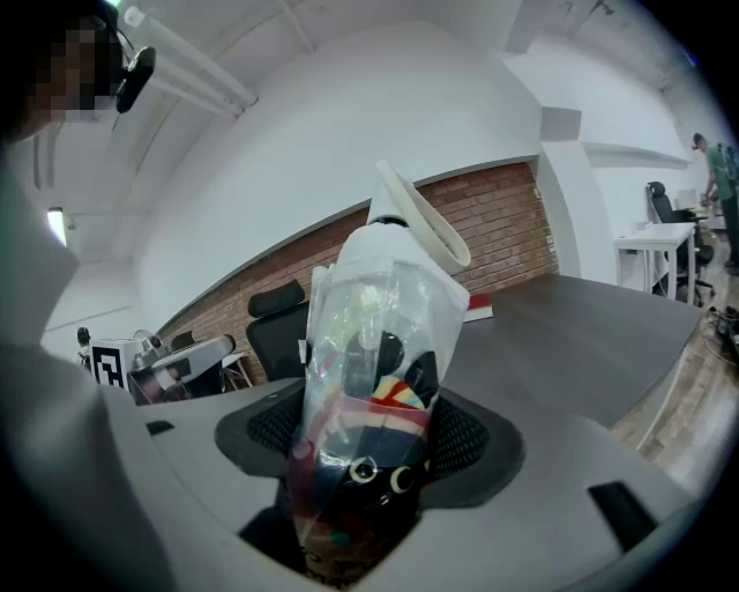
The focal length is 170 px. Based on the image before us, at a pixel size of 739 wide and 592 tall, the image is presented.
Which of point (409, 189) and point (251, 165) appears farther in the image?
point (251, 165)

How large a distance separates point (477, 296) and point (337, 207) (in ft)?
2.82

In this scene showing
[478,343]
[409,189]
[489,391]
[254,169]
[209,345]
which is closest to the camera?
[409,189]

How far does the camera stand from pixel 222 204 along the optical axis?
1095mm

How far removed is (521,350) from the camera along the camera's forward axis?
1.177 feet

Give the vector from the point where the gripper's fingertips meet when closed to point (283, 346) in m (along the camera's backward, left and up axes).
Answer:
(-0.859, 0.509, -0.265)

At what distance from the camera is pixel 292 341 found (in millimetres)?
974

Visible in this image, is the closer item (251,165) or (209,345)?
(209,345)

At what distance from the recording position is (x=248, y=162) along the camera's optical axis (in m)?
0.98

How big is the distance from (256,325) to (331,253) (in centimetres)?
66.4

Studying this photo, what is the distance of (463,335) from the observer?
1.808 feet

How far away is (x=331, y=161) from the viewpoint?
87.5 cm

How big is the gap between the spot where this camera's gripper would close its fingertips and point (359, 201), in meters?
0.96

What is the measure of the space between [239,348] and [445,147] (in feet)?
7.63

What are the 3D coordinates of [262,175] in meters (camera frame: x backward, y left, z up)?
(-0.980, 0.752, 0.836)

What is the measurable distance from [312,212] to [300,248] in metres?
0.30

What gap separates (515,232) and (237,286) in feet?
7.14

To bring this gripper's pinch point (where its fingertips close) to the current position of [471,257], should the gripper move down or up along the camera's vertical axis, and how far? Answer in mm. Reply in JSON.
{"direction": "up", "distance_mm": 270}

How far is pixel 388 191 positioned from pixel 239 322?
185.2 centimetres

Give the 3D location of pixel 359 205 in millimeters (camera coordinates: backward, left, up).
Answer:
(-932, 54, 503)

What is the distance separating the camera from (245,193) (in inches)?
40.71

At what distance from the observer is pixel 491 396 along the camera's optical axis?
11.30 inches

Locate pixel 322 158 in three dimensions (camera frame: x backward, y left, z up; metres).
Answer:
(-0.882, 0.280, 0.812)

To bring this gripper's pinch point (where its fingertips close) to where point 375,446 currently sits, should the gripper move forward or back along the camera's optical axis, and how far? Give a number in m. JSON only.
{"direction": "back", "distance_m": 0.054}

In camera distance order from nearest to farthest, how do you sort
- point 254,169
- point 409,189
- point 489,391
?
point 409,189 → point 489,391 → point 254,169

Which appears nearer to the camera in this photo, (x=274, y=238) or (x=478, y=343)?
(x=478, y=343)

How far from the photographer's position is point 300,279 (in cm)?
120.4
